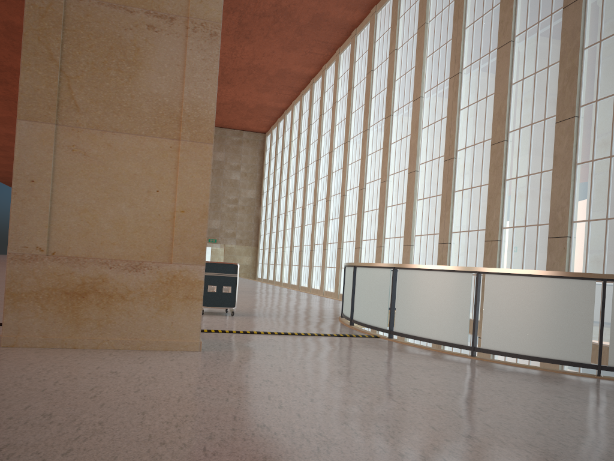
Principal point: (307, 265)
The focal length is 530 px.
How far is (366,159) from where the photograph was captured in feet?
103

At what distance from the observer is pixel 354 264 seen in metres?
14.6

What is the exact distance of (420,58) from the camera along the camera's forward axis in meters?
25.3

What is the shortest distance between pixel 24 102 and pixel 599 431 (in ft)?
29.6

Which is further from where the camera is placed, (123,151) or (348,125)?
(348,125)

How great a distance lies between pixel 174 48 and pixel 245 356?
5.26 m

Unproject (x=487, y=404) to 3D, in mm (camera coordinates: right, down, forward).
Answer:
(2233, 1714, 6554)

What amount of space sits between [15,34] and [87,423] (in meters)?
43.8

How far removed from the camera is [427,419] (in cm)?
565

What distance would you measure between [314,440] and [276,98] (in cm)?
4877

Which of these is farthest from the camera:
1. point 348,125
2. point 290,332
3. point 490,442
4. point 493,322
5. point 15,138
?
point 348,125

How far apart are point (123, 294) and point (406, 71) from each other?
22.5m

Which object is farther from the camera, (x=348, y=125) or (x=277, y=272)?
(x=277, y=272)

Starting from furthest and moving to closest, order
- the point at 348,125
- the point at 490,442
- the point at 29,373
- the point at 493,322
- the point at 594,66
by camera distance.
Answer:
the point at 348,125
the point at 594,66
the point at 493,322
the point at 29,373
the point at 490,442

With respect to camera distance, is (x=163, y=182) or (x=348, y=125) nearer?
(x=163, y=182)

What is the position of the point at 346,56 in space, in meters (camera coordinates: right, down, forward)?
(2.71, -14.39, 36.55)

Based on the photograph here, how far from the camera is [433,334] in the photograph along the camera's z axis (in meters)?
11.1

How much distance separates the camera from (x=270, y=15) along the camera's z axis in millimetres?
33583

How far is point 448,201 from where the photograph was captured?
21909 mm

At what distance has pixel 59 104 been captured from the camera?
840 centimetres

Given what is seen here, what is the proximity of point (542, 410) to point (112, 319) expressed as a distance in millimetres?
6461

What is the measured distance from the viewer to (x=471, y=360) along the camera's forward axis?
32.8 feet

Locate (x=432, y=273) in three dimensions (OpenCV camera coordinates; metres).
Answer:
(2.67, 0.17, 11.28)
